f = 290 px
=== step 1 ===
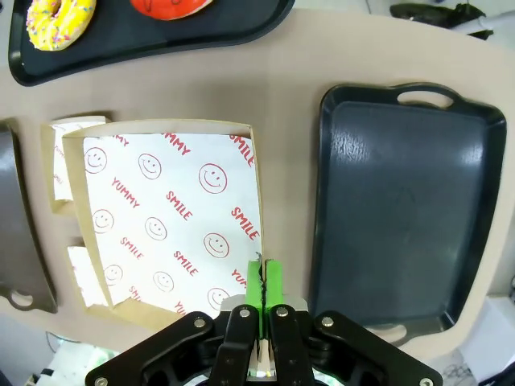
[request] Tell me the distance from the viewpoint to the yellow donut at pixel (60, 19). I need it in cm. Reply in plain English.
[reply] Looking through the camera, the yellow donut at pixel (60, 19) is about 26.7 cm away.
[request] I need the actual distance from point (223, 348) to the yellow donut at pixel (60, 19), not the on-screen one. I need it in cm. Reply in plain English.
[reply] Measured point to point, point (223, 348) and the yellow donut at pixel (60, 19) are 42.5 cm apart.
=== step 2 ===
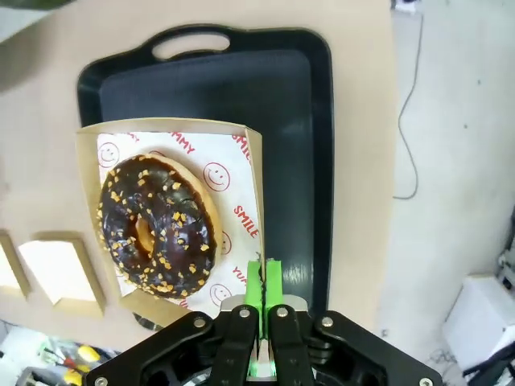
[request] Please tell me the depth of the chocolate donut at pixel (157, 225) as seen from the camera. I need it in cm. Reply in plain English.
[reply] The distance from the camera to the chocolate donut at pixel (157, 225) is 14.0 cm.
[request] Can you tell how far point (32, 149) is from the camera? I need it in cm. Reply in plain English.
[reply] The z-distance from the camera to point (32, 149) is 32.9 cm.
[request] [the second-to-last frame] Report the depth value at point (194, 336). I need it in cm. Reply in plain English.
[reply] From where the picture was taken, point (194, 336) is about 8.8 cm away.
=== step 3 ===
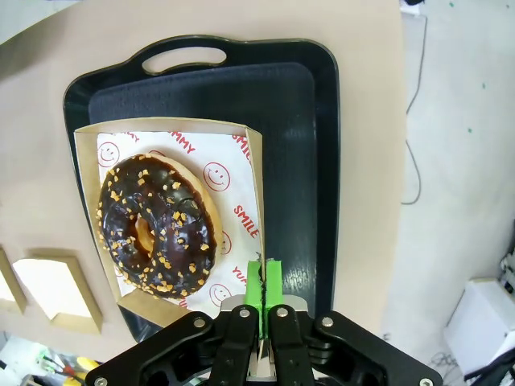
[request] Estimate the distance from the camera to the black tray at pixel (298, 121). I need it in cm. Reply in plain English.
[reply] Looking through the camera, the black tray at pixel (298, 121) is about 27.8 cm away.
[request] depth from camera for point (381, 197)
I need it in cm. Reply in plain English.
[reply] Relative to the camera, point (381, 197) sits at a depth of 30.8 cm.
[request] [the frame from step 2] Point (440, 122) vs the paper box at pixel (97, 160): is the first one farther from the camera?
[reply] yep
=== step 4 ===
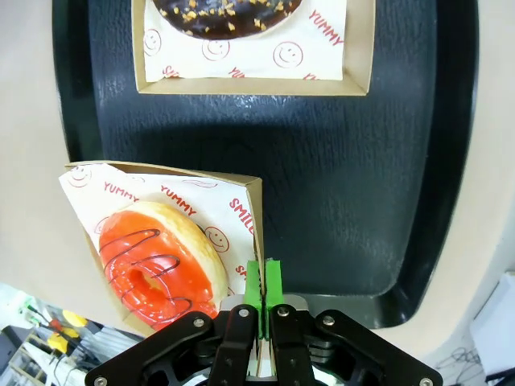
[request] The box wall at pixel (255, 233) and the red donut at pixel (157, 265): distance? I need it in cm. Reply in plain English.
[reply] The red donut at pixel (157, 265) lies at a distance from the box wall at pixel (255, 233) of about 5.2 cm.
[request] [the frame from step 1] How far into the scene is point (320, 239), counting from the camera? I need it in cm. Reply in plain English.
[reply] Relative to the camera, point (320, 239) sits at a depth of 38.0 cm.
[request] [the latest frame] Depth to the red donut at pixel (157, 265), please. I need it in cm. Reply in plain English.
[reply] Seen from the camera, the red donut at pixel (157, 265) lies at a depth of 13.7 cm.
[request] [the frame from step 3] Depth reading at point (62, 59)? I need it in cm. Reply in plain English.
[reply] Point (62, 59) lies at roughly 25.9 cm from the camera.
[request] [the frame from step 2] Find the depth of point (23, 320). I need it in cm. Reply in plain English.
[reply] Point (23, 320) appears at a camera distance of 48.1 cm.
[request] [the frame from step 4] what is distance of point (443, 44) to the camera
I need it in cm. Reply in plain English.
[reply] From the lens, point (443, 44) is about 13.9 cm away.
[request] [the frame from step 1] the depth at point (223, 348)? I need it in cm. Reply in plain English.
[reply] The distance from the camera to point (223, 348) is 8.0 cm.
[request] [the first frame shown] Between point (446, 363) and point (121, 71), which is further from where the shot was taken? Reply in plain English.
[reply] Of point (121, 71) and point (446, 363), the one farther from the camera is point (446, 363).
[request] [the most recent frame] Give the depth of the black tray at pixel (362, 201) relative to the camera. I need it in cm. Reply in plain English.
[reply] The z-distance from the camera to the black tray at pixel (362, 201) is 20.0 cm.
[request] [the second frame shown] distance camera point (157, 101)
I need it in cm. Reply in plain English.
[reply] Seen from the camera, point (157, 101) lies at a depth of 30.4 cm.
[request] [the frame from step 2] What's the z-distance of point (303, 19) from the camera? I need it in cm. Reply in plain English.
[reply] Relative to the camera, point (303, 19) sits at a depth of 26.8 cm.
